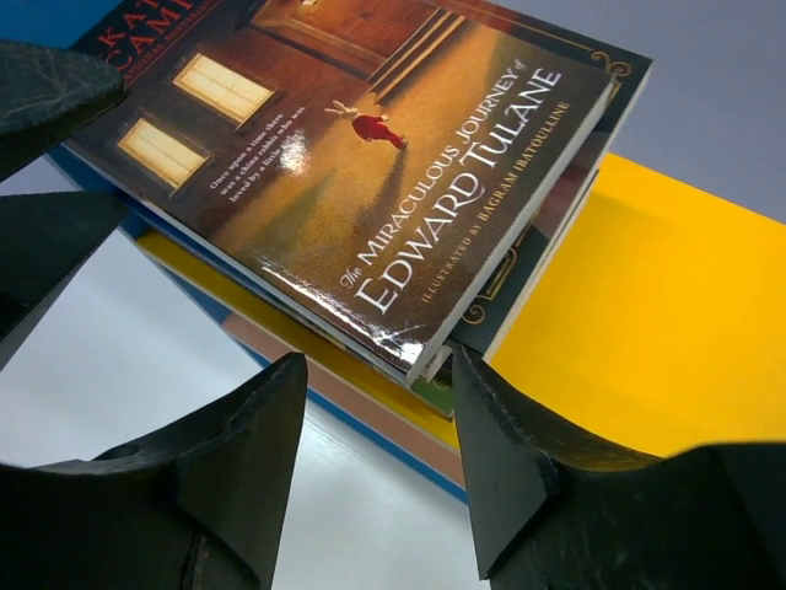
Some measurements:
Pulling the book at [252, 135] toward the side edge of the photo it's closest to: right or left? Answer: Left.
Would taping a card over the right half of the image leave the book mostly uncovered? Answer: Yes.
